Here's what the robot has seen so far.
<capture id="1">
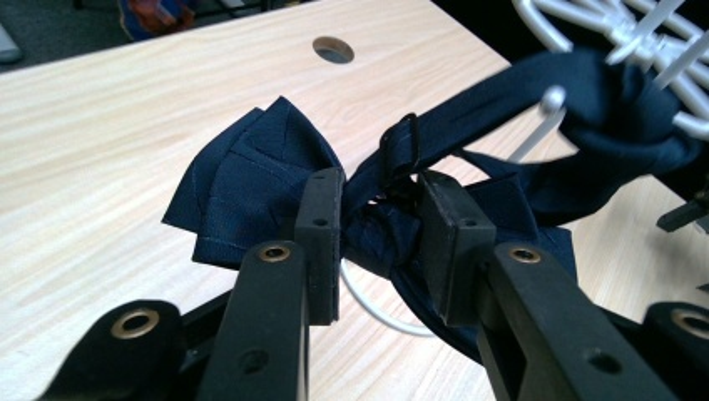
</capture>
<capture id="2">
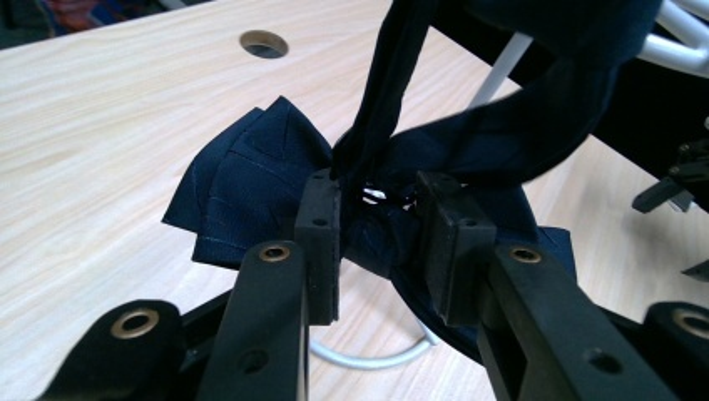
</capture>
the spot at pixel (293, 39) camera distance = 39.6 centimetres
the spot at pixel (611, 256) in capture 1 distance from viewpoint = 37.6 centimetres
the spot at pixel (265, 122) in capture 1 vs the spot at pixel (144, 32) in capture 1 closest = the spot at pixel (265, 122) in capture 1
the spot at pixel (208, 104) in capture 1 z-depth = 32.2 centimetres
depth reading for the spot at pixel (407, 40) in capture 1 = 48.5 centimetres
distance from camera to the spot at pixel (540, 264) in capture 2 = 7.1 centimetres
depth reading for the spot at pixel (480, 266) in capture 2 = 8.0 centimetres
